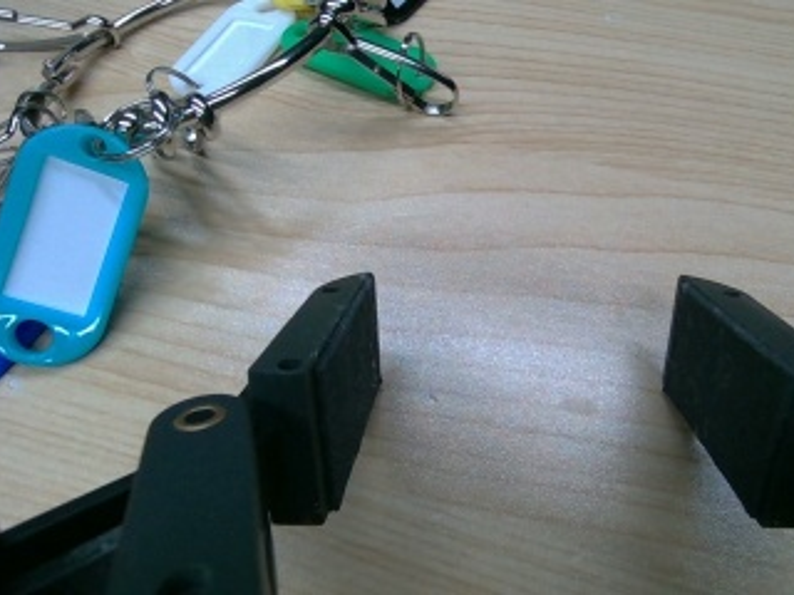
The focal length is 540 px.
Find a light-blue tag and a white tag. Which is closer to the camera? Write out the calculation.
Light-blue tag: pixel (60, 241), depth ≈ 10.4 cm
White tag: pixel (231, 45), depth ≈ 15.4 cm
Depths: 10.4 < 15.4
Closer: light-blue tag
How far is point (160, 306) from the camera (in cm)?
11.6
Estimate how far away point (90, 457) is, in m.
0.10
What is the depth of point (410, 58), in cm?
13.3
